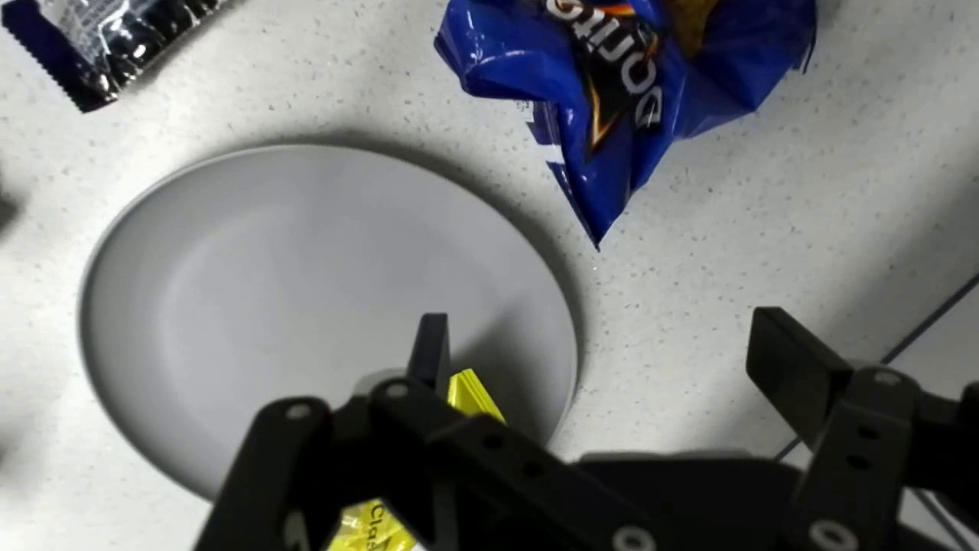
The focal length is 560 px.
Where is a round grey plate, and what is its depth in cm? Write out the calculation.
Pixel: (277, 262)
Endpoints: (81, 349), (547, 270)
Size in pixels = √((547 - 81)² + (349 - 270)²) = 473 px
Actual size ≈ 24.8 cm
Distance = focal length × actual size / size in pixels = 560 × 24.8 / 473 = 29.4 cm
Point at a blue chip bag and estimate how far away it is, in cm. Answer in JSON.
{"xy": [637, 71], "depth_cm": 21.6}
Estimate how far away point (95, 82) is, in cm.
23.1
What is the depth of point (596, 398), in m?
0.350
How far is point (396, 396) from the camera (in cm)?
11.1
